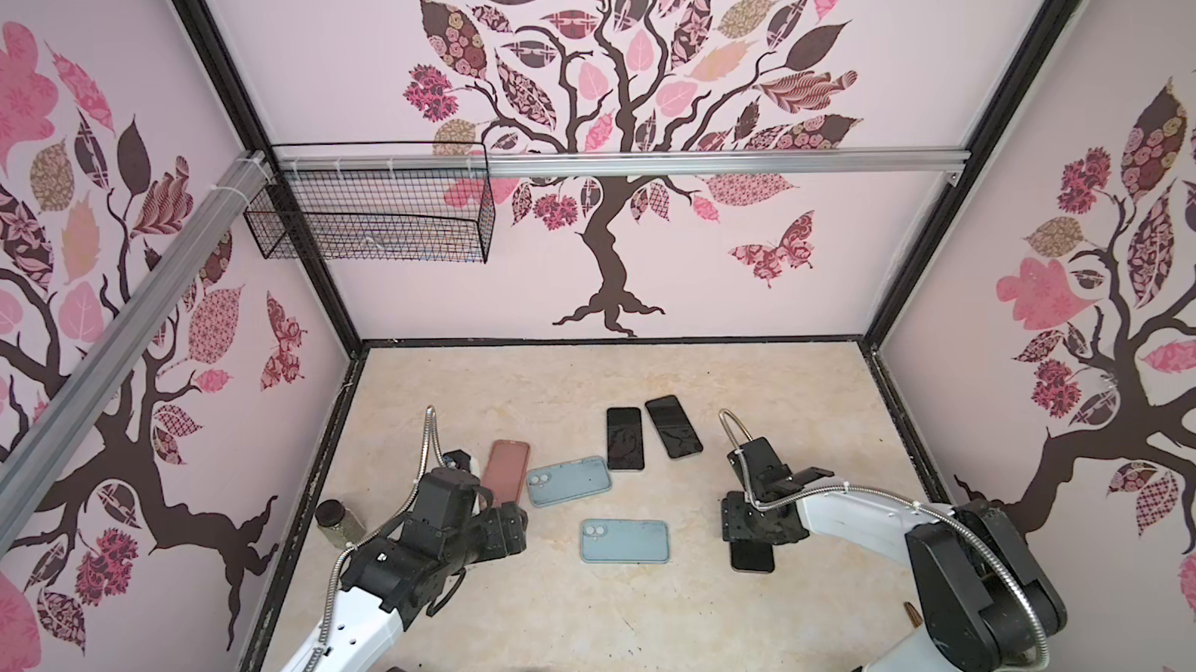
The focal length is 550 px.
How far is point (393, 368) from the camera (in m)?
1.19
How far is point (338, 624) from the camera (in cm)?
49.2
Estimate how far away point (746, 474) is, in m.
0.76
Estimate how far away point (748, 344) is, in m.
1.24
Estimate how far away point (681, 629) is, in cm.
84.9
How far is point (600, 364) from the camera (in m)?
1.20
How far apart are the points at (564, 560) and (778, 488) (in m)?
0.40
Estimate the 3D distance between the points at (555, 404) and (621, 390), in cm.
14.1
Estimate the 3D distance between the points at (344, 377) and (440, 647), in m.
0.67
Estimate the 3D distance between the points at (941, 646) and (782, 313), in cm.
86.7
